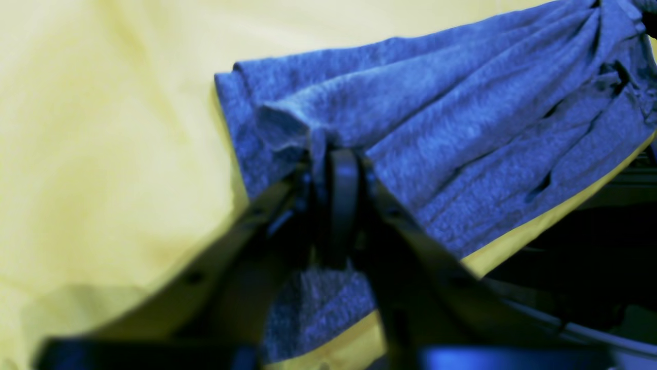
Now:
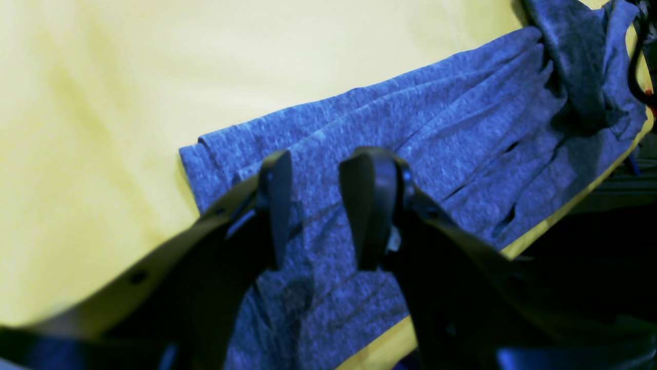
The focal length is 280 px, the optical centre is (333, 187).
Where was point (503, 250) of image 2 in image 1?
[531, 220]
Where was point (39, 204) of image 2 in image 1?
[75, 116]
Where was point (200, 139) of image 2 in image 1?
[236, 64]
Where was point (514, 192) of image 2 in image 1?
[550, 160]
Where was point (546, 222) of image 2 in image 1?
[579, 195]
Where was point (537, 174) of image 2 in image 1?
[574, 144]
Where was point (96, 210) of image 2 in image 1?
[132, 129]
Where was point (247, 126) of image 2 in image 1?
[284, 59]
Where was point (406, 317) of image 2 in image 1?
hidden
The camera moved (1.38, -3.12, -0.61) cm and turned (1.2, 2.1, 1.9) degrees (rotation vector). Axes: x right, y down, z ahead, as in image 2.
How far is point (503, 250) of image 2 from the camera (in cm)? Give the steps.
Match in image 1: (531, 220)
Lens distortion: small
With the camera's turn undone = (531, 220) rotated by (-1.2, -2.1, -1.9) degrees = (517, 219)
Parallax in y = 219 - 250 = -31 px
Pixels from centre = 219 - 187 = 32 px
Depth = (focal length * move down - pixels from centre * move ahead) / parallax = (280 * (-3.12) - 32 * (-0.61)) / (-31) = (-873.6 - (-19.52)) / (-31) = -854.08 / (-31) = 27.6 cm
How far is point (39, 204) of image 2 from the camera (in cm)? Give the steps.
Match in image 1: (75, 116)
Lens distortion: too large to triangulate
Depth ≈ 11.9 cm
